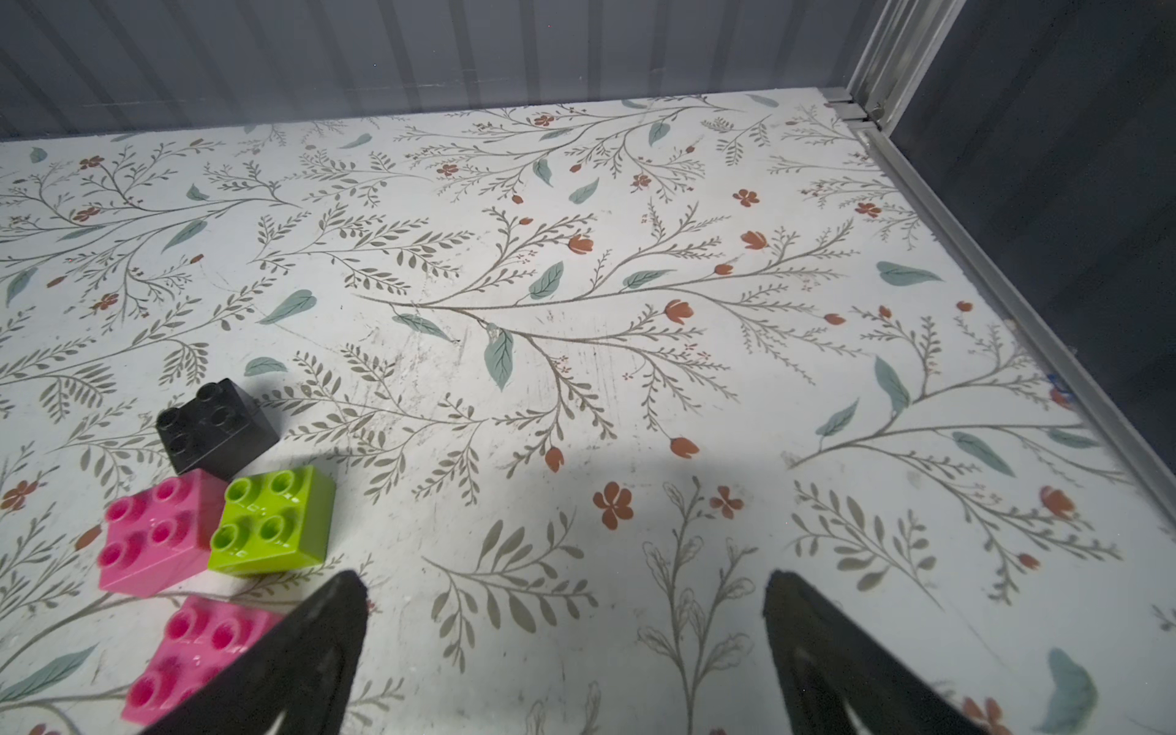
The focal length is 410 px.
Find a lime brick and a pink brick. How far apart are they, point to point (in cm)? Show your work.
Lime brick: at (271, 534), depth: about 15.1 cm
Pink brick: at (161, 524), depth: about 15.0 cm
Offset in the image plane: about 4.0 cm
Depth offset = 15.1 - 15.0 = 0.1 cm
Straight-line distance = sqrt(offset in the image plane^2 + depth offset^2) = sqrt(4.0^2 + 0.1^2) = 4.0 cm
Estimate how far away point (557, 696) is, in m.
0.14
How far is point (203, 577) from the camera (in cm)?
16.1
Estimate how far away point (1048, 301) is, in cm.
22.8
